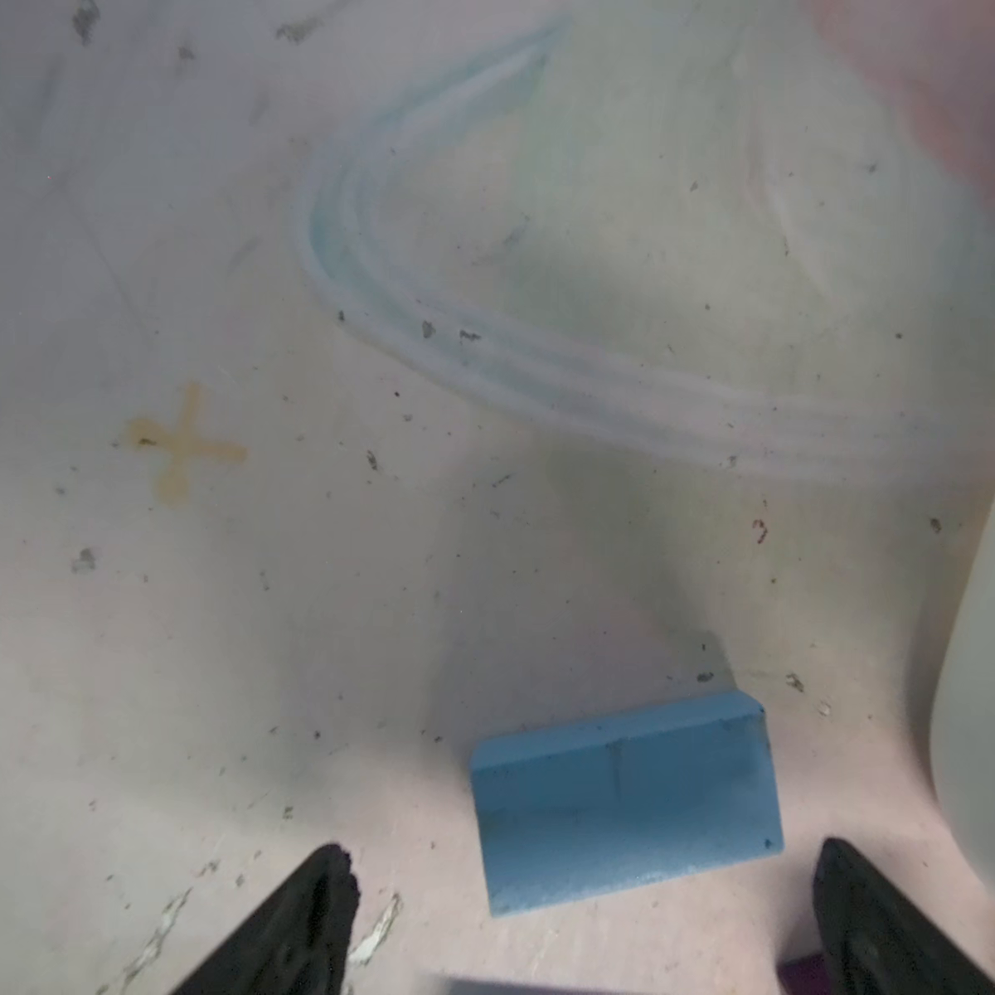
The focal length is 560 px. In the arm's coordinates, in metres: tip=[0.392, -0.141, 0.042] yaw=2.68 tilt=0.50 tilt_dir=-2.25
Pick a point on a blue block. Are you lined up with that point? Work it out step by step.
Blue block: at (628, 799)
Spot straight below the gripper: (572, 806)
Offset right in the image ≈ 0.012 m
Offset up in the image ≈ 0.000 m
Image right, in the arm's axes = (cos(yaw), sin(yaw)) = (cos(2.68), sin(2.68)) = (-0.895, 0.445)
Image up, in the arm's axes = (-sin(yaw), cos(yaw)) = (-0.445, -0.895)
Move = offset right × image right + offset up × image up = 0.012 × (-0.895, 0.445) + 0.000 × (-0.445, -0.895) = (-0.011, 0.005) m
Goal = tip + move = (0.392, -0.141) + (-0.011, 0.005) = (0.381, -0.136) m
Length of the move = √((-0.011)² + 0.005²) = 0.012 m
Lined up (within 0.02 m)? 0.012 < 0.02, so yes
